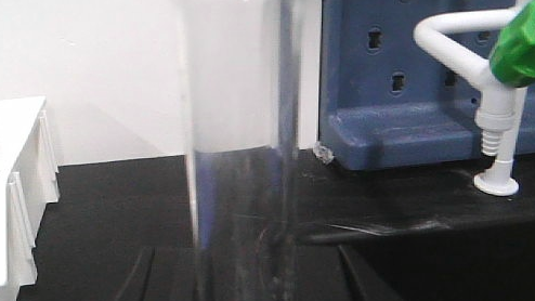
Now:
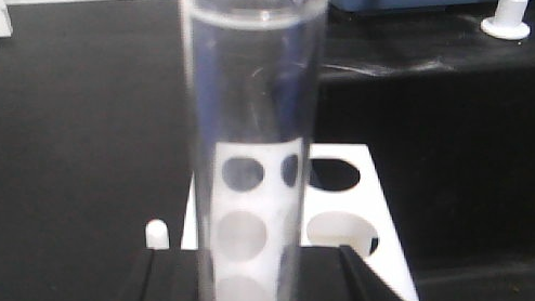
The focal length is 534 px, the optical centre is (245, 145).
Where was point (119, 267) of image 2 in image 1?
out of view
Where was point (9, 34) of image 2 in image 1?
[56, 200]
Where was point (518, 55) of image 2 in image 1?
[508, 212]
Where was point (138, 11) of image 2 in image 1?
[167, 170]
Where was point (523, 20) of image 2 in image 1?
[512, 176]
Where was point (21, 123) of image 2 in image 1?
[68, 294]
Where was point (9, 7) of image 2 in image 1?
[57, 173]
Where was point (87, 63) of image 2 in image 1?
[123, 227]
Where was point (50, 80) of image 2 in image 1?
[92, 246]
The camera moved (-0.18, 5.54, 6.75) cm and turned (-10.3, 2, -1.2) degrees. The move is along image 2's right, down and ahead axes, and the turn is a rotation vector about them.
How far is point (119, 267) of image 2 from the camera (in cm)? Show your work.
In image 1: out of view, so can't triangulate
Estimated depth ~ 28.5 cm
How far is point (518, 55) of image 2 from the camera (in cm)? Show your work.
In image 1: (508, 212)
Lens distortion: small
Corrected for the turn = (508, 212) rotated by (10.3, -2, 1.2) degrees = (483, 120)
Shift in y = 120 - 55 = 65 px
Pixels from centre = 120 - 145 = -25 px
Depth = (focal length * move down - pixels from centre * move ahead) / shift = (534 * 5.54 - (-25) * 6.75) / 65 = (2958.36 - (-168.75)) / 65 = 3127.11 / 65 = 48.1 cm
